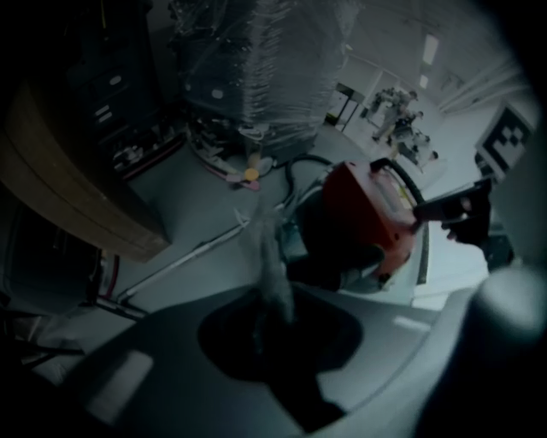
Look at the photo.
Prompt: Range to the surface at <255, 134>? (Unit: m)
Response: about 0.45 m

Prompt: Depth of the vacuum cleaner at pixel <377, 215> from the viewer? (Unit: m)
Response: about 0.13 m

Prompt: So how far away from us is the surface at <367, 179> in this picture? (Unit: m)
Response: about 0.17 m

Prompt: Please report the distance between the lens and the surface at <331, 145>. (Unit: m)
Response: about 1.06 m

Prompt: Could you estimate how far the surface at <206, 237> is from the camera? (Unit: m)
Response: about 0.48 m

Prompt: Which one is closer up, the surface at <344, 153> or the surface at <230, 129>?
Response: the surface at <230, 129>

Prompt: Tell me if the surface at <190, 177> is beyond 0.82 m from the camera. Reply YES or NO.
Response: NO

